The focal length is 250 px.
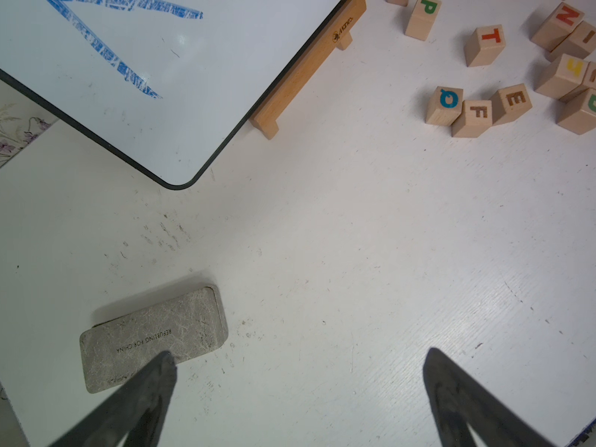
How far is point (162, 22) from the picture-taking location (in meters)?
0.20

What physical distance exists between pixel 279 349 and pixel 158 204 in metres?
0.24

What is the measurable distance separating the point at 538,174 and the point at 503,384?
0.23m

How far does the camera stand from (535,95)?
308 millimetres

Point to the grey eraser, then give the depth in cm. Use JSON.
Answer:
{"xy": [152, 336], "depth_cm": 28.5}

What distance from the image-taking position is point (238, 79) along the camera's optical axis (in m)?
0.26

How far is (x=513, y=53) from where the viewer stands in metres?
0.32

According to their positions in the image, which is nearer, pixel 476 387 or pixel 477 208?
pixel 476 387

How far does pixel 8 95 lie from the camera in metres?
0.35

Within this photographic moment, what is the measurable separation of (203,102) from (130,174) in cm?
17.9

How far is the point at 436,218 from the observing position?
0.30 metres

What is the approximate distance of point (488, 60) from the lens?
0.31 meters

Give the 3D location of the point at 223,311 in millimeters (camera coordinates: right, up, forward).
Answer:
(-91, -101, 309)

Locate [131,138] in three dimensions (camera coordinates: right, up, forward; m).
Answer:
(-0.151, 0.072, 0.228)

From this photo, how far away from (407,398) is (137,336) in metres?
0.31

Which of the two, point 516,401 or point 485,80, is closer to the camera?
point 516,401

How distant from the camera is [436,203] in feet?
0.99
